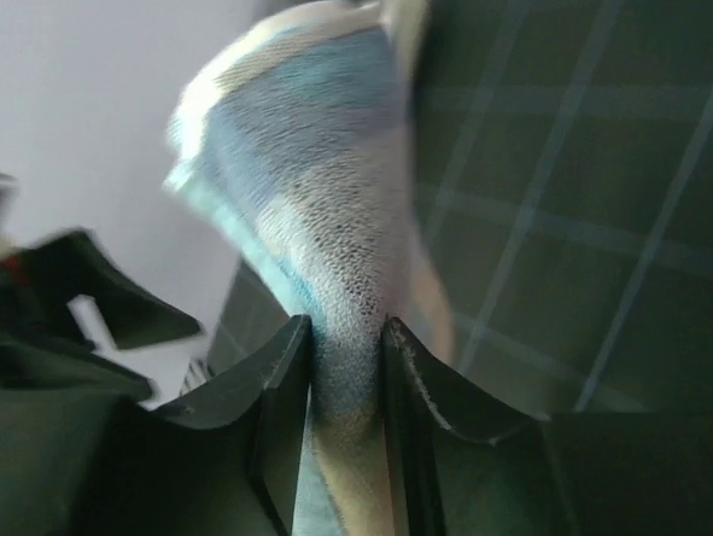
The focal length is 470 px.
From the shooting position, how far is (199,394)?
0.080m

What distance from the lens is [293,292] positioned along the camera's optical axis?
0.140m

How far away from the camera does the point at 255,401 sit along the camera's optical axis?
0.077 meters

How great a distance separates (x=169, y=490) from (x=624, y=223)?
1.242 feet

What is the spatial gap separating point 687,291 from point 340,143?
28.5 centimetres

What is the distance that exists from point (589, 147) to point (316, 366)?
34.5 cm

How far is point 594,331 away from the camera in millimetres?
350

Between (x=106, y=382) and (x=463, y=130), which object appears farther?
(x=463, y=130)

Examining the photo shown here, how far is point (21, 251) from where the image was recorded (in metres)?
0.310

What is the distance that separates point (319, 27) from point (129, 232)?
75.8 centimetres

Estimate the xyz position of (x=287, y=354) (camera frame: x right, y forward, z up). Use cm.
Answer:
(-1.5, 10.4, -1.9)

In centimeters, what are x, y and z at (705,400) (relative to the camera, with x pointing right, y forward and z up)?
(21.5, 29.0, -8.2)

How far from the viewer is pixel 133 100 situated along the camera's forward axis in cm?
74.6

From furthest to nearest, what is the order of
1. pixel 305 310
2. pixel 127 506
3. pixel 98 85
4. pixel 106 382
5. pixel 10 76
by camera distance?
pixel 98 85
pixel 10 76
pixel 106 382
pixel 305 310
pixel 127 506

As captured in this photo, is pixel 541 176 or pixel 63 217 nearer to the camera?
pixel 541 176

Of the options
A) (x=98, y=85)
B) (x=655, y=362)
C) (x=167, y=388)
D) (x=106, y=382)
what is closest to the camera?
(x=106, y=382)

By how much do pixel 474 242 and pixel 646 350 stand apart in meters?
0.177

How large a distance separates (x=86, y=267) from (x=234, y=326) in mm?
481

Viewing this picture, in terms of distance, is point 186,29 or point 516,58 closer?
point 516,58

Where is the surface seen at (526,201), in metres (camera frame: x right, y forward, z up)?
(0.151, 0.419, 0.059)

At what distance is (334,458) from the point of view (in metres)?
0.133

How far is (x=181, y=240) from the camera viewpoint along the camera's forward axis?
33.47 inches

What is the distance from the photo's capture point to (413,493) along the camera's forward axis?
0.241 feet
